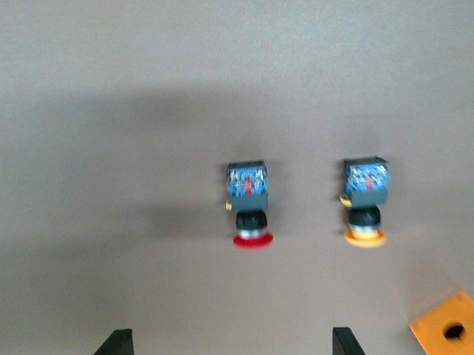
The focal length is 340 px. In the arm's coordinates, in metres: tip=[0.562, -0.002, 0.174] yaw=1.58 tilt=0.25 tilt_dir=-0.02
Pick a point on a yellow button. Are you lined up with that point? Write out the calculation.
Yellow button: at (364, 197)
Where the gripper would land: (242, 219)
Gap right in the image ≈ 0.106 m
Gap up in the image ≈ 0.020 m
Image right, in the arm's axes = (cos(yaw), sin(yaw)) = (cos(1.58), sin(1.58)) = (-0.009, 1.000)
Image up, in the arm's axes = (-sin(yaw), cos(yaw)) = (-1.000, -0.009)
Move = gap right × image right + gap up × image up = 0.106 × (-0.009, 1.000) + 0.020 × (-1.000, -0.009) = (-0.021, 0.106) m
Goal = tip + move = (0.562, -0.002) + (-0.021, 0.106) = (0.541, 0.104) m
Length of the move = √((-0.021)² + 0.106²) = 0.108 m
Lined up (within 0.02 m)? 0.108 ≥ 0.02, so no
